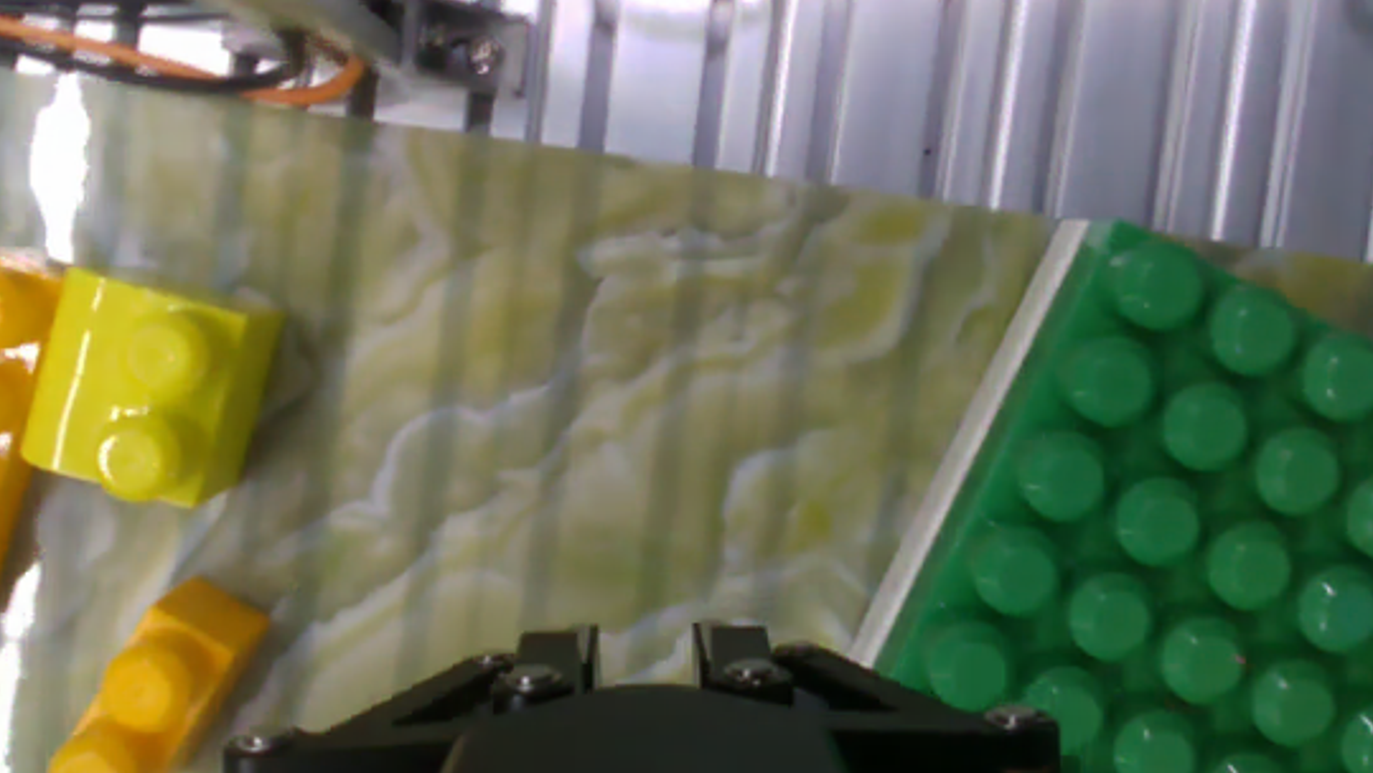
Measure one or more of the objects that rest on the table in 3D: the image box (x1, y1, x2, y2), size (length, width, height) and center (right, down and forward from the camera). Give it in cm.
1. yellow-green toy block: [23, 270, 282, 506]; [6.5, 6.3, 5.8]; [-17.1, -0.1, 36.3] cm

